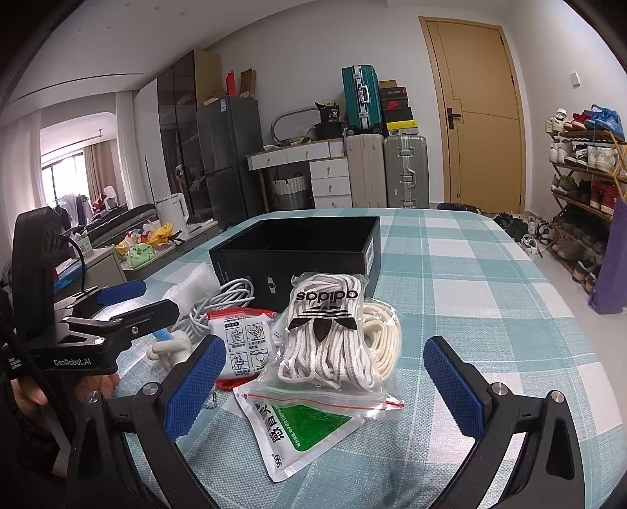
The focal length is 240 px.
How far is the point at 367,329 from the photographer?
188 millimetres

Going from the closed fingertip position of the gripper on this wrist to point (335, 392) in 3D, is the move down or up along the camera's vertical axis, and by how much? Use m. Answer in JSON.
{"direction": "down", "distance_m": 0.032}

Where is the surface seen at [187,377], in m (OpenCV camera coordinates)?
(-0.049, 0.038, 0.070)

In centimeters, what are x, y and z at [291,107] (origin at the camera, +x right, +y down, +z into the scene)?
(-34.0, -168.9, 204.1)

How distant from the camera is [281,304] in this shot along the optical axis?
0.813ft

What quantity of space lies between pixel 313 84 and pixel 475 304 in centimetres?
251.0

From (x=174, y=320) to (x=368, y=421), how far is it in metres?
0.15

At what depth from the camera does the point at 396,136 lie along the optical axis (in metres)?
1.60

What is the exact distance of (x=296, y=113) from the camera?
2037 millimetres

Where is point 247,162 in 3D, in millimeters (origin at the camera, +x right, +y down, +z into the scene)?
(-759, -1081, 2129)

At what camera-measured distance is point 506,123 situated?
1.46m

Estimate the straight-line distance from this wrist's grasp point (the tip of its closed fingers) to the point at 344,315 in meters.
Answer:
0.03

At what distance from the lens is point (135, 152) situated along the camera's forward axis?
234.6 cm

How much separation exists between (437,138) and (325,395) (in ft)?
7.93

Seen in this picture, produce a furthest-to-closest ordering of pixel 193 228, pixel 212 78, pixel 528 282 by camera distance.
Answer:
pixel 212 78
pixel 193 228
pixel 528 282

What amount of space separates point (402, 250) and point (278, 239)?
0.631ft

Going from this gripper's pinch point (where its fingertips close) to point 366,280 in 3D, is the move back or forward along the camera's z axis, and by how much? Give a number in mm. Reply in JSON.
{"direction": "forward", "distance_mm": 65}

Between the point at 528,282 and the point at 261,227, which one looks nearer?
the point at 528,282

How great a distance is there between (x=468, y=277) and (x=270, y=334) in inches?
9.89

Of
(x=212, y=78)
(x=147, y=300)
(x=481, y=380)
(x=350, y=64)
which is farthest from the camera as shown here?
(x=212, y=78)

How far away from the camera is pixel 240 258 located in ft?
0.78

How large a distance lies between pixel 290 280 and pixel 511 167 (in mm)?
2578

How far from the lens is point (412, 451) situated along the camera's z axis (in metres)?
0.11

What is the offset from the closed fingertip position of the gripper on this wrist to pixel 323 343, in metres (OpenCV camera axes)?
(-0.002, 0.007, 0.013)

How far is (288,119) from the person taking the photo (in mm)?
2097

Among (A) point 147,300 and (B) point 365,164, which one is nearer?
(A) point 147,300

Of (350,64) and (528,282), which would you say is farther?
(350,64)
